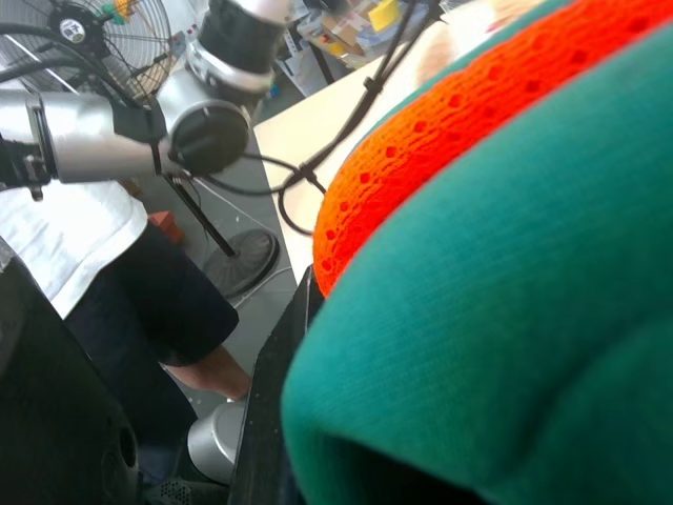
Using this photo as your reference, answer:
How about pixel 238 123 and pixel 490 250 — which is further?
pixel 238 123

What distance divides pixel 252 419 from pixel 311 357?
0.059ft

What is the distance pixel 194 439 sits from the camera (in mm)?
455

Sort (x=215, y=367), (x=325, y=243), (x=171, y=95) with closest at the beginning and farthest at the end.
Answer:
(x=325, y=243), (x=171, y=95), (x=215, y=367)

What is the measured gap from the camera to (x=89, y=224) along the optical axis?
0.604m

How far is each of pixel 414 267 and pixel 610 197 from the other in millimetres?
25

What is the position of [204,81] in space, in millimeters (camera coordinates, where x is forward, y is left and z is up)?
(301, 92, 124)

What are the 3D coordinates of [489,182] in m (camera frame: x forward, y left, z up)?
(0.054, -0.021, 0.009)

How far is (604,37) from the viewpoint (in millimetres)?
60

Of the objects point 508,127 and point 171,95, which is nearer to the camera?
point 508,127

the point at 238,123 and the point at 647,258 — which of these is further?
the point at 238,123

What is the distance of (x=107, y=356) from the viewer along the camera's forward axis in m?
0.604

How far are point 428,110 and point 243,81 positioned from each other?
269mm

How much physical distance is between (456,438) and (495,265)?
0.074 ft

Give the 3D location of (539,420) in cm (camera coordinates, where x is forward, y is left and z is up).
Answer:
(5.3, -2.7, -2.2)

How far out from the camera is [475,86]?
0.062m

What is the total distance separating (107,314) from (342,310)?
656 mm

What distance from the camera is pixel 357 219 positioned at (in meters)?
0.067

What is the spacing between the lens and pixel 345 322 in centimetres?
5.9

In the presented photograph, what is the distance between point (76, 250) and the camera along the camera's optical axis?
1.931 ft

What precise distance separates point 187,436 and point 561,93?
0.519 meters

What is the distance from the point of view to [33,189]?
29.7 centimetres

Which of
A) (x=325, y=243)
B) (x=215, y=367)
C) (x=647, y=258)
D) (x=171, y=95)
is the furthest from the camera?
(x=215, y=367)
